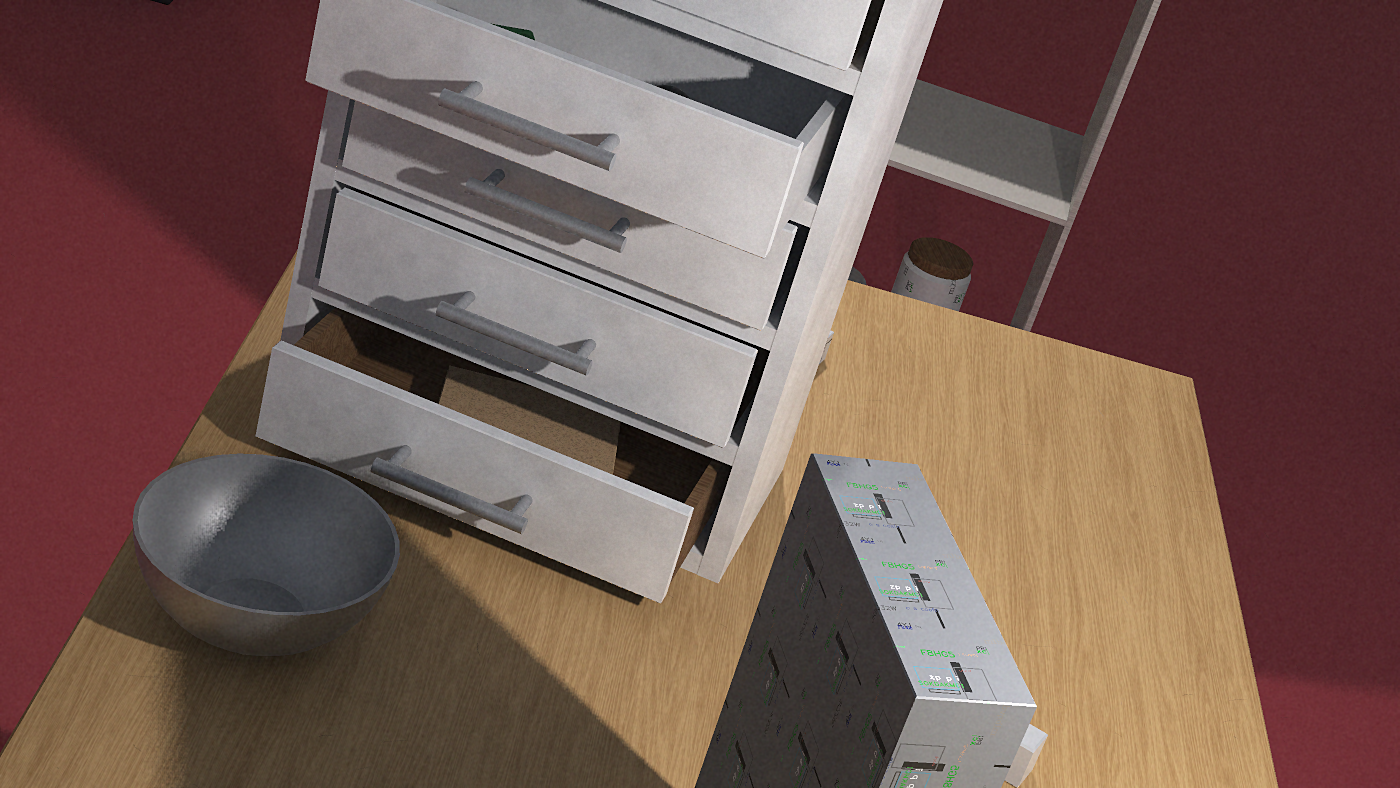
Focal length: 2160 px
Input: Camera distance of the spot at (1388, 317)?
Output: Its depth is about 3.86 m.
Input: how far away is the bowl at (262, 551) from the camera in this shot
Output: Around 1.40 m.
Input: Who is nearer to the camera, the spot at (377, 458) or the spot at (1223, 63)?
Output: The spot at (377, 458) is in front.
